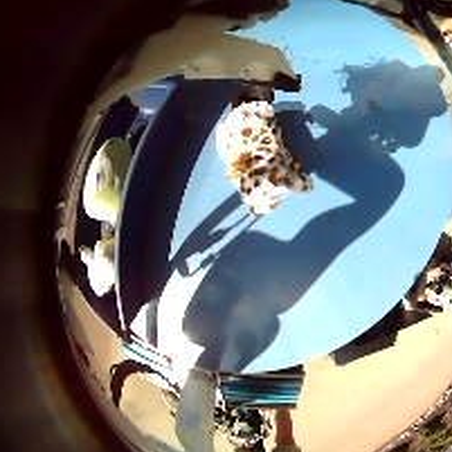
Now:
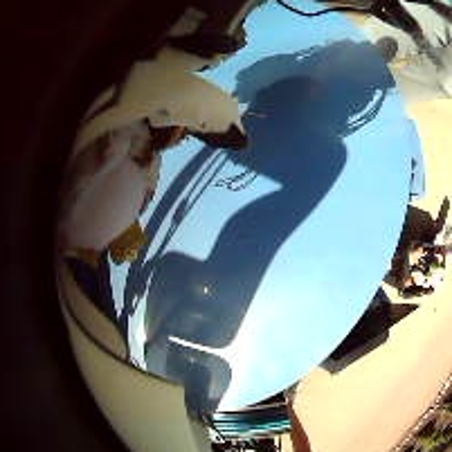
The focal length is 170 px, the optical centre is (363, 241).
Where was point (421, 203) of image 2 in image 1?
[448, 226]
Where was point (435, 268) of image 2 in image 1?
[447, 289]
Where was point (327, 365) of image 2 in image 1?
[336, 355]
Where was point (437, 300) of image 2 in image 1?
[442, 323]
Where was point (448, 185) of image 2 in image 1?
out of view
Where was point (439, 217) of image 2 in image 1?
out of view
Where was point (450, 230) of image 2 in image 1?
out of view
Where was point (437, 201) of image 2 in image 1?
out of view
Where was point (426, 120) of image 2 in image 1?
out of view
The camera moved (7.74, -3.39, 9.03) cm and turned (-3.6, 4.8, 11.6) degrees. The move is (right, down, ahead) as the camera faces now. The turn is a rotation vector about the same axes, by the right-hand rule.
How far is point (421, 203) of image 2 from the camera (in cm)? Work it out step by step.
Same point in image 1: (448, 226)
Lens distortion: too large to triangulate
Depth ≈ 165.3 cm
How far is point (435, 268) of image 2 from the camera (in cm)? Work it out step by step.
Same point in image 1: (447, 289)
Lens distortion: too large to triangulate
Depth ≈ 121.9 cm
